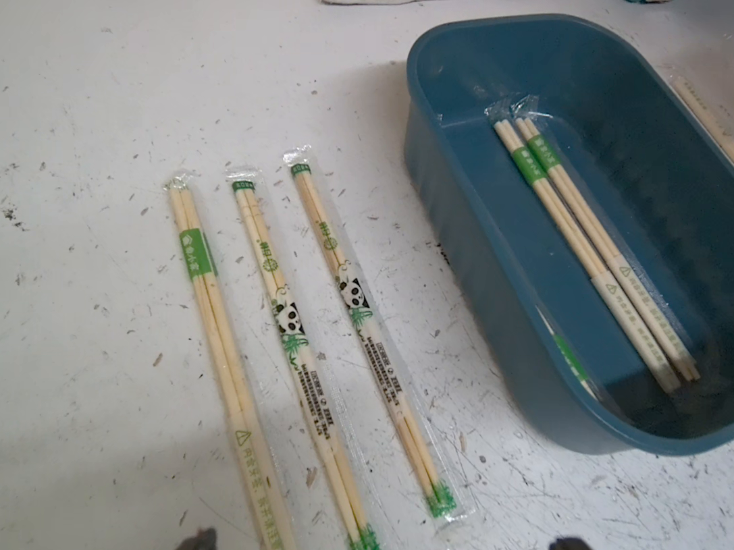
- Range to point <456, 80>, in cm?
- I'd estimate 30.3cm.
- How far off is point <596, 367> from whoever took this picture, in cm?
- The depth is 24.9cm.
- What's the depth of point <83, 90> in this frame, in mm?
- It's about 299mm away.
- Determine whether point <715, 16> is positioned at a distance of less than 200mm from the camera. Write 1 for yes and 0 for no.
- 0
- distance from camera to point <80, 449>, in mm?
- I'd estimate 200mm.
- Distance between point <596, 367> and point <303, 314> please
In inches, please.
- About 6.6in, straight-line.
